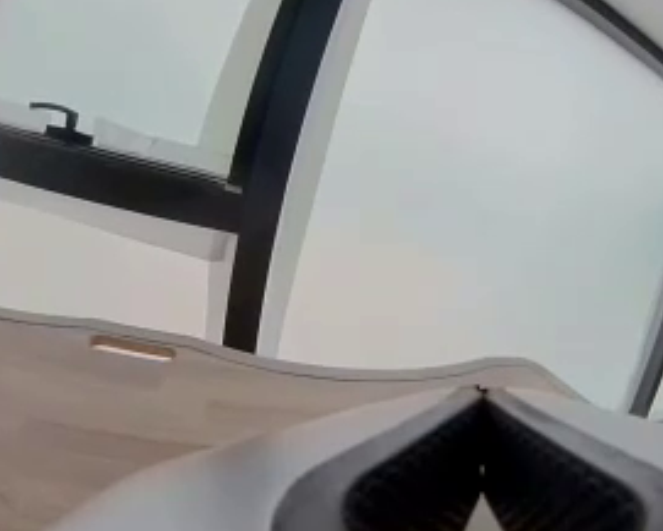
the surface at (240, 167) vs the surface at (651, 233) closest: surface at (240, 167)
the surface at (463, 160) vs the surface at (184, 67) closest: surface at (184, 67)
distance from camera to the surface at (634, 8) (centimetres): 70.1
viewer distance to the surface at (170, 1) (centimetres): 73.6
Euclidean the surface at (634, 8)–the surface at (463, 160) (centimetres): 77.8
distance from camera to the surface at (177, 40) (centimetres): 76.9
